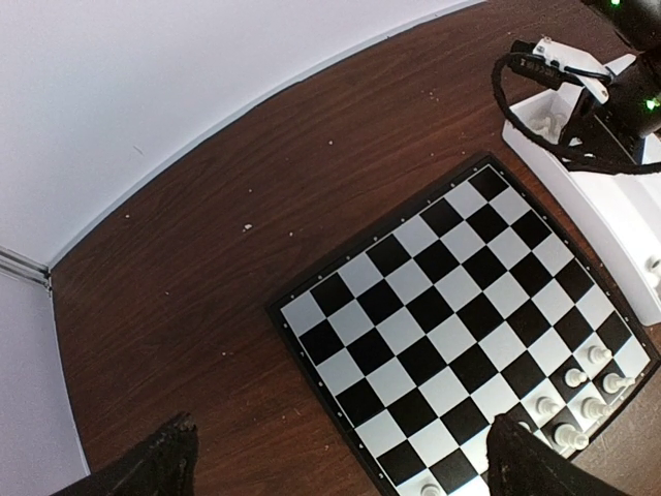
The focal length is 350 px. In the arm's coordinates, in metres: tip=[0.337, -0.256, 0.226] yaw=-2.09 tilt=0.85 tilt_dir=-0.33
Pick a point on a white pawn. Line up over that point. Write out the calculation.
White pawn: at (565, 434)
Going straight down, the gripper lands at: (391, 411)
Offset right in the image ≈ 0.148 m
Offset up in the image ≈ -0.034 m
Image right, in the arm's axes = (cos(yaw), sin(yaw)) = (cos(-2.09), sin(-2.09)) = (-0.496, -0.868)
Image up, in the arm's axes = (-sin(yaw), cos(yaw)) = (0.868, -0.496)
Move = offset right × image right + offset up × image up = 0.148 × (-0.496, -0.868) + (-0.034) × (0.868, -0.496) = (-0.103, -0.112) m
New position = tip + move = (0.337, -0.256) + (-0.103, -0.112) = (0.234, -0.368) m
Distance to move = √((-0.103)² + (-0.112)²) = 0.152 m
Already lined up (within 0.02 m)? 0.152 ≥ 0.02, so no
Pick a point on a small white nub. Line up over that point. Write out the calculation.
Small white nub: at (597, 353)
Going straight down, the gripper lands at: (391, 411)
Offset right in the image ≈ 0.186 m
Offset up in the image ≈ 0.031 m
Image right, in the arm's axes = (cos(yaw), sin(yaw)) = (cos(-2.09), sin(-2.09)) = (-0.496, -0.868)
Image up, in the arm's axes = (-sin(yaw), cos(yaw)) = (0.868, -0.496)
Move = offset right × image right + offset up × image up = 0.186 × (-0.496, -0.868) + 0.031 × (0.868, -0.496) = (-0.065, -0.177) m
New position = tip + move = (0.337, -0.256) + (-0.065, -0.177) = (0.272, -0.433) m
Distance to move = √((-0.065)² + (-0.177)²) = 0.189 m
Already lined up (within 0.02 m)? 0.189 ≥ 0.02, so no
